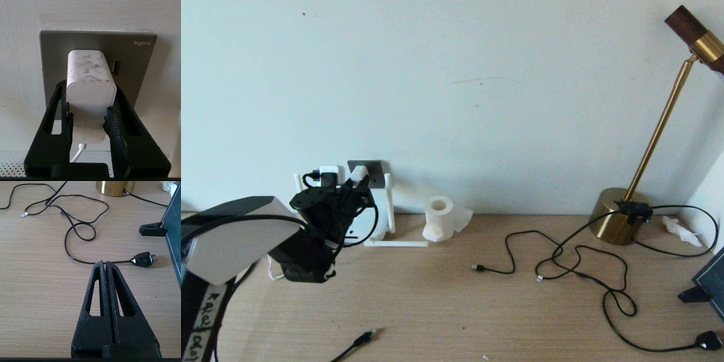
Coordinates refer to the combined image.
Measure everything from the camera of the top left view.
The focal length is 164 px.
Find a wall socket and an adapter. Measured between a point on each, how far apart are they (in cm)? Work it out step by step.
Wall socket: pixel (52, 50), depth ≈ 12.8 cm
Adapter: pixel (89, 75), depth ≈ 9.9 cm
Gap across the image ≈ 3.4 cm
Depth gap = 12.8 - 9.9 = 2.9 cm
Distance = sqrt(gap across the image^2 + depth gap^2) = sqrt(3.4^2 + 2.9^2) = 4.5 cm
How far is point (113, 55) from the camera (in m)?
0.132
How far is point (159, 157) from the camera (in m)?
0.068
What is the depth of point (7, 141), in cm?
20.1
